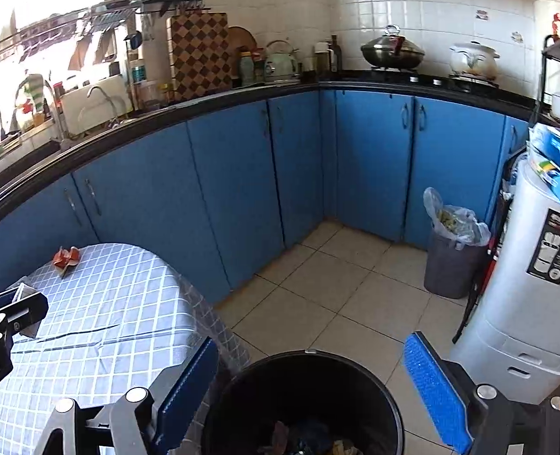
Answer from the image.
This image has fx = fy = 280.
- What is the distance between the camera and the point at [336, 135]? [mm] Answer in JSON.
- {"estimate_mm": 1280}
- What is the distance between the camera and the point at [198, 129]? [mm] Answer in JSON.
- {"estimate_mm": 826}
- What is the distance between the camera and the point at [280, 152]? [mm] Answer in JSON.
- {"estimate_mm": 1146}
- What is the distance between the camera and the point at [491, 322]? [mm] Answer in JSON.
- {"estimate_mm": 456}
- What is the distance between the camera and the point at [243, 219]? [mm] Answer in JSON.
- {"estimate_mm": 1092}
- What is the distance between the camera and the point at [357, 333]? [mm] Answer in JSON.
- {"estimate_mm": 930}
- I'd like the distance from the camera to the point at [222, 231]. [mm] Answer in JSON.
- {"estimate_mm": 1028}
